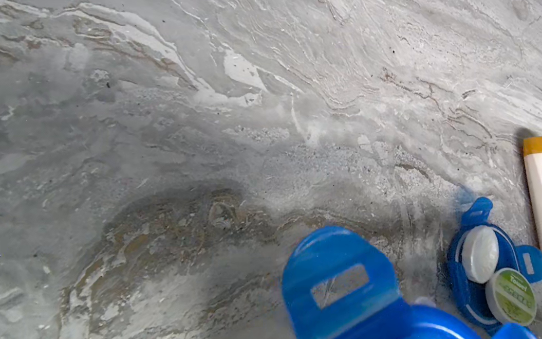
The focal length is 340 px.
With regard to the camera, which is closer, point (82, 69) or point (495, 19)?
point (82, 69)

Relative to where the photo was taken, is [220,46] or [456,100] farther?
[456,100]

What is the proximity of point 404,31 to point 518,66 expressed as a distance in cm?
15.3

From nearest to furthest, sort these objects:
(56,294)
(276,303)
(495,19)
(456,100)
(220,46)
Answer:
(56,294)
(276,303)
(220,46)
(456,100)
(495,19)

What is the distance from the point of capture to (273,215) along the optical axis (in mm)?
224

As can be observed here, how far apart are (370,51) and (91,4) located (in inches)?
7.52

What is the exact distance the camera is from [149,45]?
0.759ft

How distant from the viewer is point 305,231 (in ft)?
0.746

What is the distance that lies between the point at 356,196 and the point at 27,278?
186 mm

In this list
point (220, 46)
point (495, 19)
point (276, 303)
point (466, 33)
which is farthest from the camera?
point (495, 19)

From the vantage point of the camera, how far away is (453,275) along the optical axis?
0.779 feet

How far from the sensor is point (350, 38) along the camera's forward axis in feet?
0.907

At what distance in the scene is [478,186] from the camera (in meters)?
0.277

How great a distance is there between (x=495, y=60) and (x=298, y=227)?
275 millimetres

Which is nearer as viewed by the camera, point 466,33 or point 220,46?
point 220,46

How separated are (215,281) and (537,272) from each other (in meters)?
0.258

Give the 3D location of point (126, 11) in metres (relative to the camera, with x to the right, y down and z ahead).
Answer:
(-0.084, -0.088, 0.233)

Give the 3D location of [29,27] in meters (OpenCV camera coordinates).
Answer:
(-0.125, -0.071, 0.216)

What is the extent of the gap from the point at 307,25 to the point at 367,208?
137 mm

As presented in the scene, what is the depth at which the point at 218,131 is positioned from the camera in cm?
22.9

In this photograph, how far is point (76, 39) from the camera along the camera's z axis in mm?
221

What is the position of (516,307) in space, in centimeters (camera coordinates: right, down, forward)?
(18.6, 9.8, 22.8)

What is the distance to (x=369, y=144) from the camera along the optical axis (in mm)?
257
